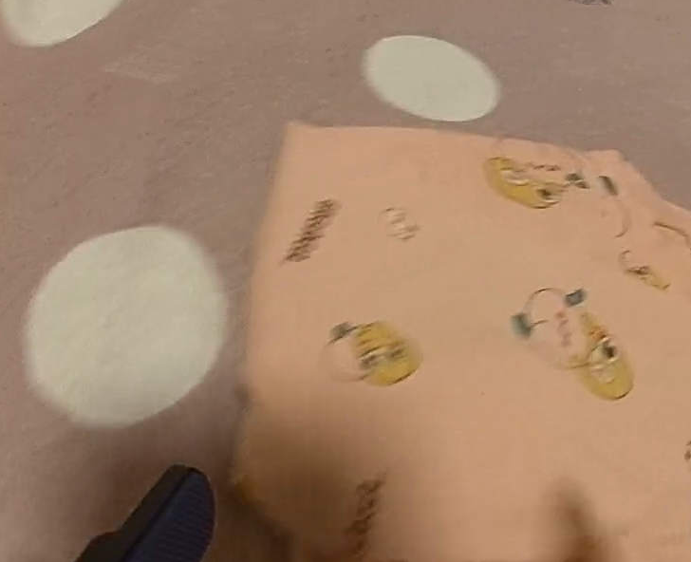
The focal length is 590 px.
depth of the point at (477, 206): 22 centimetres
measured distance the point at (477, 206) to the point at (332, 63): 10 centimetres
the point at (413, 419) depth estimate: 16 centimetres
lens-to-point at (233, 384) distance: 17 centimetres
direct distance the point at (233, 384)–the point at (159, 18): 18 centimetres
